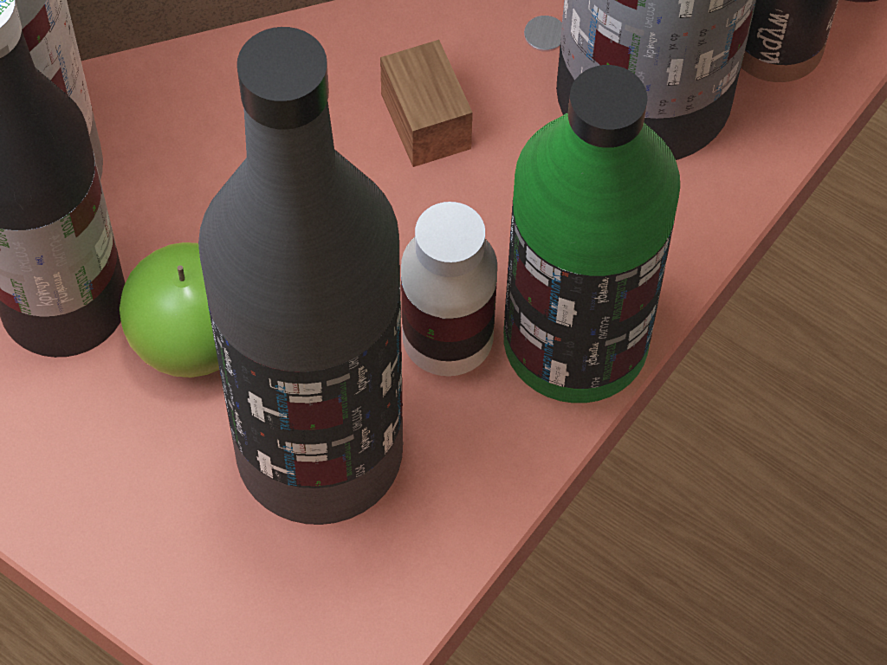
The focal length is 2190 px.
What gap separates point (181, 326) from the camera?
96.3cm

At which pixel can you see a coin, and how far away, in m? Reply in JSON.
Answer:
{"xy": [543, 33], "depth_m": 1.098}

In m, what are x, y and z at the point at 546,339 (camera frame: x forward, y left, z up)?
(0.958, -0.045, -0.003)

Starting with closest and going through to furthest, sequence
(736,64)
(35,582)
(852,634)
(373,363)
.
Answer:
(373,363), (35,582), (736,64), (852,634)

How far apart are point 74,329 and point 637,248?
270 mm

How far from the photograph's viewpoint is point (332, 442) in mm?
900

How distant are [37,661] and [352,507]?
0.880 meters

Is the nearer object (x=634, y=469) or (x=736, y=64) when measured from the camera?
(x=736, y=64)

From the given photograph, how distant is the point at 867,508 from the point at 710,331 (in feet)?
0.686

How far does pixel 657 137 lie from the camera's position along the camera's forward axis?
893 mm

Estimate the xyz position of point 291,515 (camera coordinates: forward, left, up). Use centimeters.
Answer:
(96.8, 6.7, -8.1)

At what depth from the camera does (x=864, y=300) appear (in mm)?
1939

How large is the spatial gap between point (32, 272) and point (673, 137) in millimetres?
313

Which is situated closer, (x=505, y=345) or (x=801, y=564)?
(x=505, y=345)

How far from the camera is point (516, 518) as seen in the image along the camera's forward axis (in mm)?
976

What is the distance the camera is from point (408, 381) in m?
1.008

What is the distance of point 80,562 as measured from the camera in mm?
964

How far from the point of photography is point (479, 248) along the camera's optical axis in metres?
0.932
